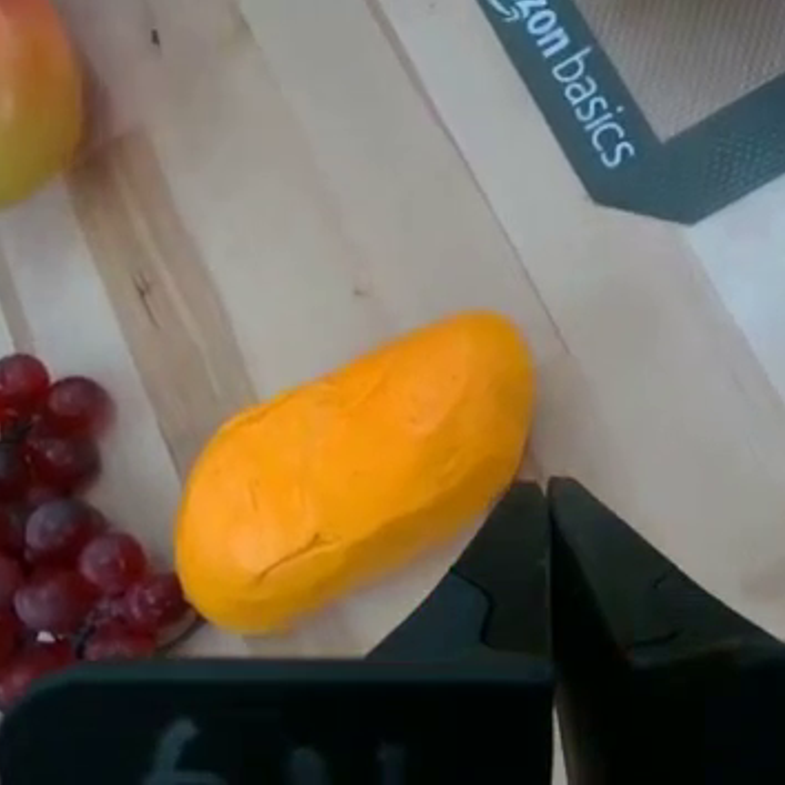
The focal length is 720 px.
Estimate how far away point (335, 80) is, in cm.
23.7
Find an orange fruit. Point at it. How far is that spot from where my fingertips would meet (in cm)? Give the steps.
Where the fingertips would meet: pixel (541, 520), depth ≈ 10.9 cm
Orange fruit: pixel (358, 466), depth ≈ 17.4 cm
Ahead = object depth - fingertip depth = 17.4 - 10.9 = 6.5 cm
Right of the fingertips ≈ -3.8 cm
Down from the fingertips ≈ -0.2 cm
Total distance = sqrt(ahead^2 + right^2 + down^2) = sqrt(6.5^2 + (-3.8)^2 + (-0.2)^2) = 7.5 cm
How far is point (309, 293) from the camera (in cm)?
23.2
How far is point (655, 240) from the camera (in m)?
0.205
